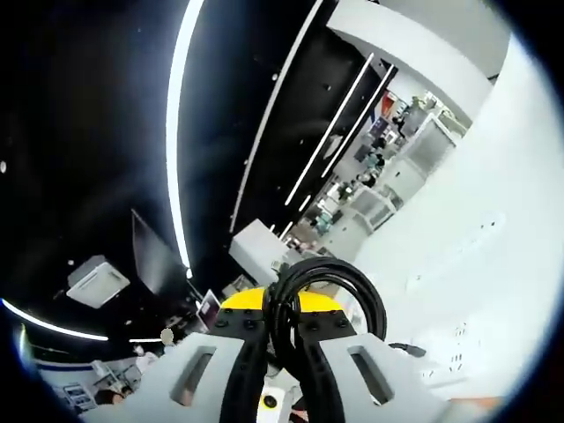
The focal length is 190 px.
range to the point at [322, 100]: 3.21m
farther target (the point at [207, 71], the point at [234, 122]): the point at [234, 122]
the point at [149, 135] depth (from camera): 1.53m
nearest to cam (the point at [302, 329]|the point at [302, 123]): the point at [302, 329]
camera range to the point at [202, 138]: 2.16m
